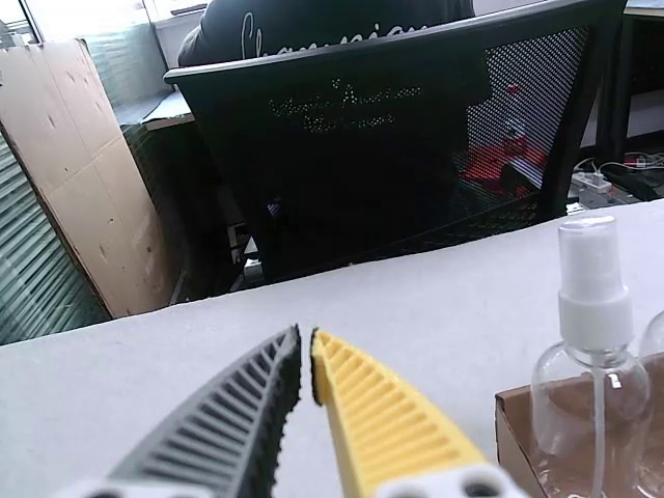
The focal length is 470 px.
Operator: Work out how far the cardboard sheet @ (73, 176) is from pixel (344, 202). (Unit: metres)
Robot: 0.58 m
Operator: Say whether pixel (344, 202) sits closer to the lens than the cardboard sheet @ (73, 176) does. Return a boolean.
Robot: true
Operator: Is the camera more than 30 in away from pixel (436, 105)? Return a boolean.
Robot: false
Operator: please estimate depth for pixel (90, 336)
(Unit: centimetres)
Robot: 41 cm
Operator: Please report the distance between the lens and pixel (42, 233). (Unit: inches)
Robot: 32 in
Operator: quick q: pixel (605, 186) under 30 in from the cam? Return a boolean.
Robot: false
